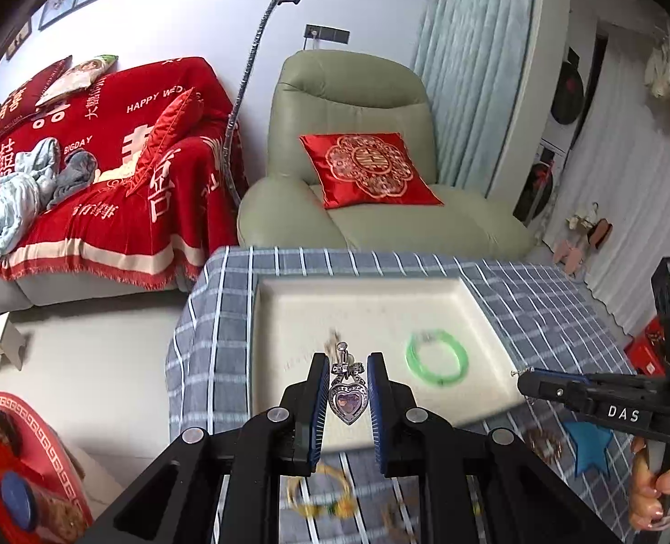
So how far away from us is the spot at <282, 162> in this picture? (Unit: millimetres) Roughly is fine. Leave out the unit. 1034
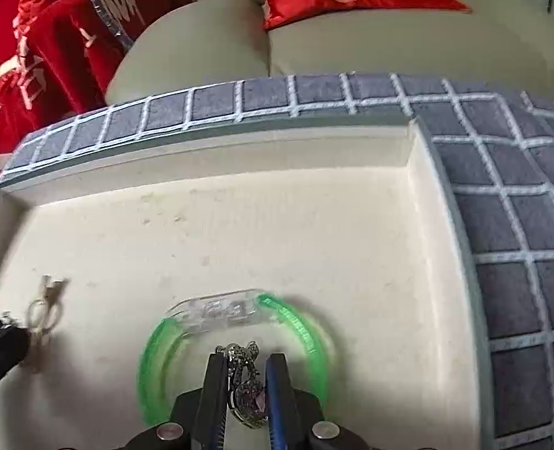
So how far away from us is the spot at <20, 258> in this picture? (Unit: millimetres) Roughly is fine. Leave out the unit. 189
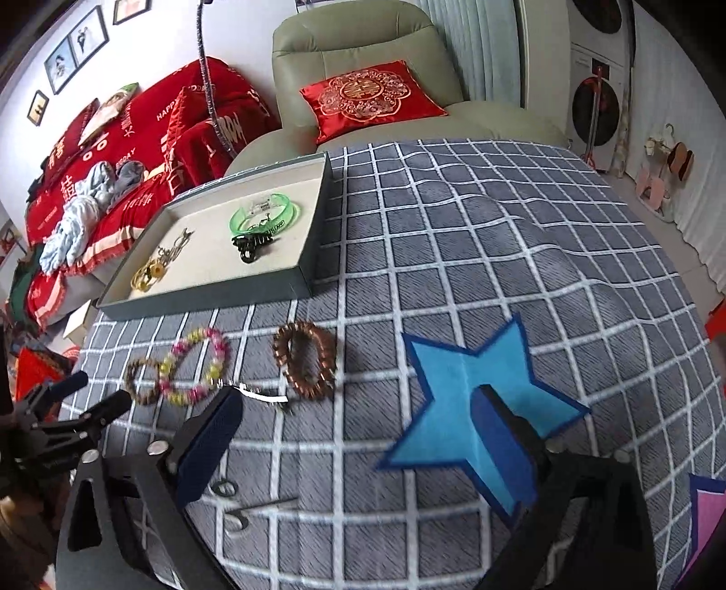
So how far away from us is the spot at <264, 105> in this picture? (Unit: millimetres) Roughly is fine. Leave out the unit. 1158
